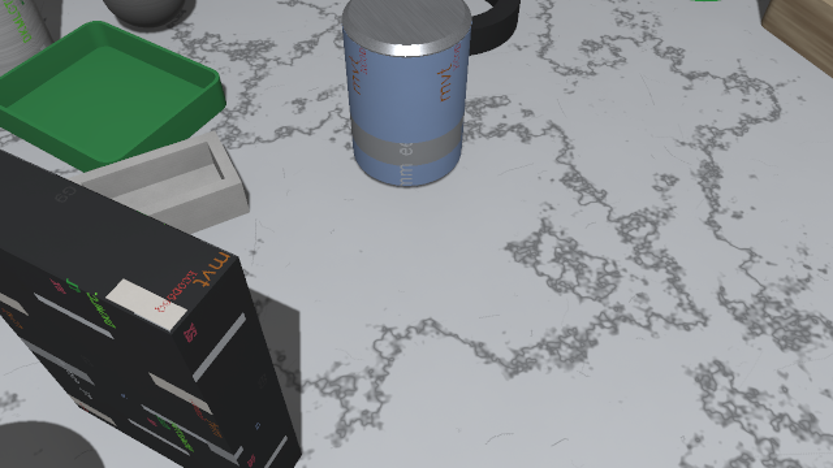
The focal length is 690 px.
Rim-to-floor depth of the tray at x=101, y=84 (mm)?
21 mm

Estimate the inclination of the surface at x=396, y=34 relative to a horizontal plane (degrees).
0°

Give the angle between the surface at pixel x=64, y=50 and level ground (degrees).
89°

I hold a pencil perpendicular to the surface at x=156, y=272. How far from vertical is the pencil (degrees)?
0°

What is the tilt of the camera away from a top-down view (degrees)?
39°

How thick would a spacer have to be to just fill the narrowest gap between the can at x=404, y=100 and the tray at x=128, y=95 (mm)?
104 mm

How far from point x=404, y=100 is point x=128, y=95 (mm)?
235 mm

